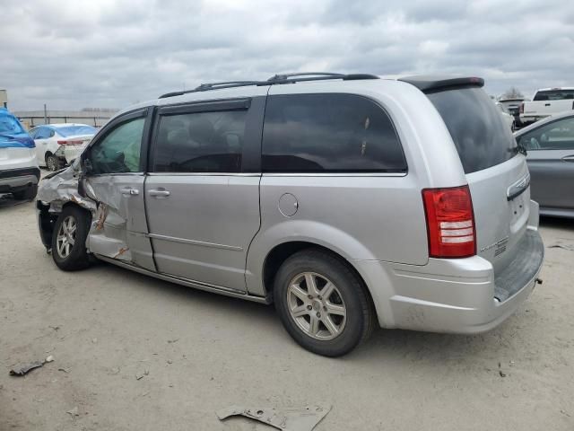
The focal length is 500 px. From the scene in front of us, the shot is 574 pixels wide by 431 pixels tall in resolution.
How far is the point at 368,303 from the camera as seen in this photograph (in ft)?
10.4

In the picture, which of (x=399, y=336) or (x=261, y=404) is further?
(x=399, y=336)

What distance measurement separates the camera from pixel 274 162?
347cm

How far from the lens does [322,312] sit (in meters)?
3.36

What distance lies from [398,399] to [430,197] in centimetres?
121

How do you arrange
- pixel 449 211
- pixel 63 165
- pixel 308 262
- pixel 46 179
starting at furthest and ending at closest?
pixel 63 165 → pixel 46 179 → pixel 308 262 → pixel 449 211

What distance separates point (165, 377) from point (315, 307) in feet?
3.57

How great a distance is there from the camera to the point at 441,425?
2.69 meters

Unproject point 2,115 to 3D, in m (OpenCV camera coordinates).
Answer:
(-5.21, -1.83, 9.09)

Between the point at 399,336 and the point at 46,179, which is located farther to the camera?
the point at 46,179

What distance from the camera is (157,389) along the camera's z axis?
312 centimetres

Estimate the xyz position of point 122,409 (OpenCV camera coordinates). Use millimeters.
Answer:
(-970, 1139, 2928)

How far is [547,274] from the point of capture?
15.8 feet

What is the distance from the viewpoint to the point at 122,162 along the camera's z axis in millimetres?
4707

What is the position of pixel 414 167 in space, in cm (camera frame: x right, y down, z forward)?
(73, -27, 285)

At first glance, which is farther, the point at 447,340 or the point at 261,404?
the point at 447,340

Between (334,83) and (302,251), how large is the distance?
1.15m

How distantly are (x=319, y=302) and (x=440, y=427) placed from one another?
1.07 meters

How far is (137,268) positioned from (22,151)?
5.72 m

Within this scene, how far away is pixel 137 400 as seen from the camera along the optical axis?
2998 mm

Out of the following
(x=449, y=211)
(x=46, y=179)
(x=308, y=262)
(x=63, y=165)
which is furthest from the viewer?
(x=63, y=165)

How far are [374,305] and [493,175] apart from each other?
110 centimetres

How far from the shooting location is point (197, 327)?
157 inches
